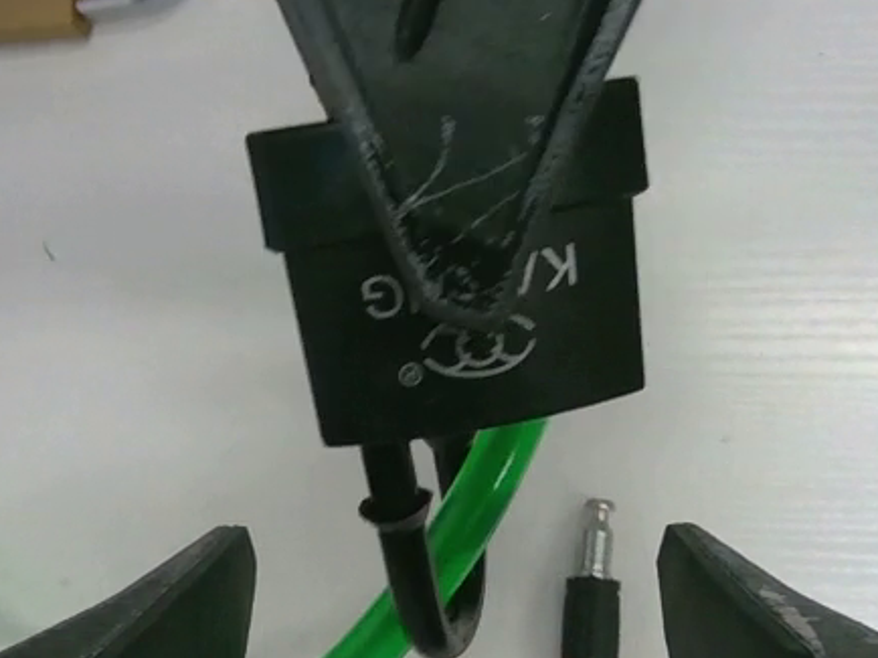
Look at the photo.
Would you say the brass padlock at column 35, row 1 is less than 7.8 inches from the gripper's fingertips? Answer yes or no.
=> no
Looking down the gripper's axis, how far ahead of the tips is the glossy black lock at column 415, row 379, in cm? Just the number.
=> 0.7
